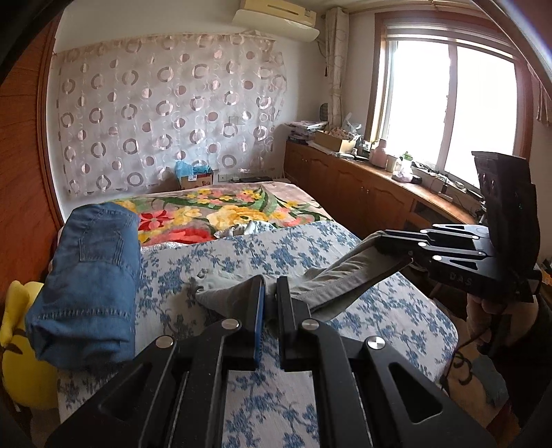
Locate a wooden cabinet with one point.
<373, 196>
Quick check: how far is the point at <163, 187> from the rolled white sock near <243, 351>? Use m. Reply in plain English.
This photo doesn't show any rolled white sock.
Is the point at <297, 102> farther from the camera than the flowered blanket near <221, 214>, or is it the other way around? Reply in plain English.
The point at <297, 102> is deeper.
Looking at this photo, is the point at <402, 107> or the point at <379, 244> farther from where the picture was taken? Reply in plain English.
The point at <402, 107>, by depth.
